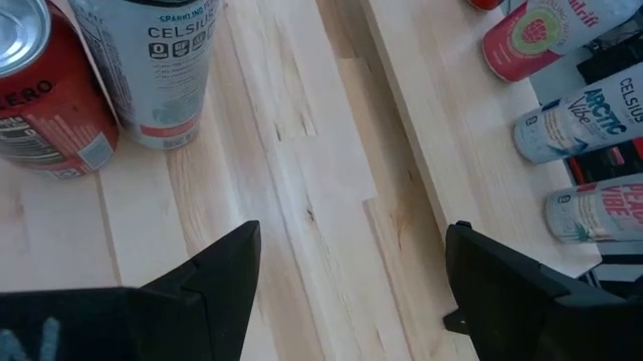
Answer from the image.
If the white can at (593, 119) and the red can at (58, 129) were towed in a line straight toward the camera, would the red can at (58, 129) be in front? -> yes
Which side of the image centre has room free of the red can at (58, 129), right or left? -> right
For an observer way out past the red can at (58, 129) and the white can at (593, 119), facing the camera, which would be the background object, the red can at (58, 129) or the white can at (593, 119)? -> the red can
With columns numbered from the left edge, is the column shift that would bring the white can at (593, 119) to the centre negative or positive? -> negative
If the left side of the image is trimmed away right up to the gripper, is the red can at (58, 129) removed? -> yes
